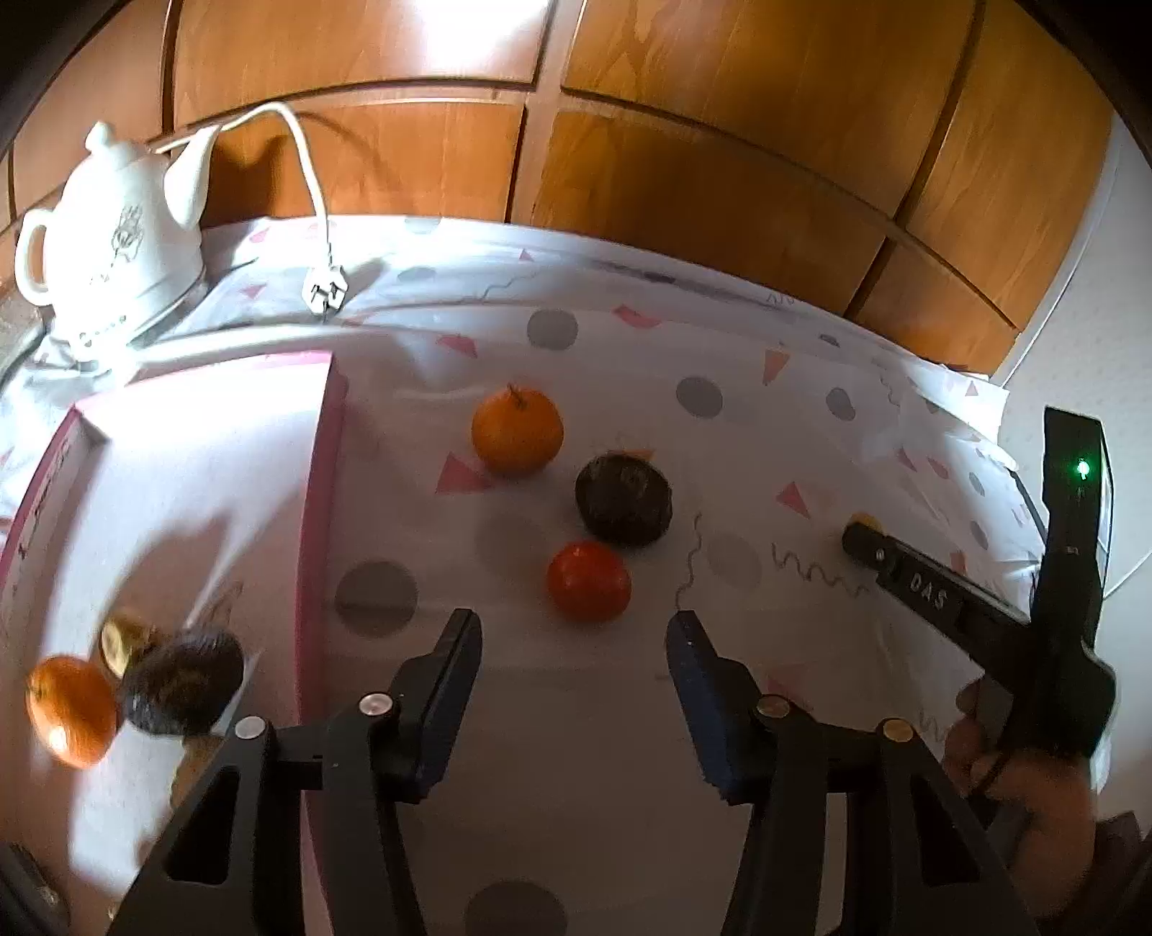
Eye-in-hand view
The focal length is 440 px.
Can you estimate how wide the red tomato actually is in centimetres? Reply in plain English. roughly 3.0 cm
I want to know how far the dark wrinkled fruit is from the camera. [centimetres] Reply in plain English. Approximately 17.9 cm.
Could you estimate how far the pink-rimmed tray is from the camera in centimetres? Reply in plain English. It's 14.8 cm away.
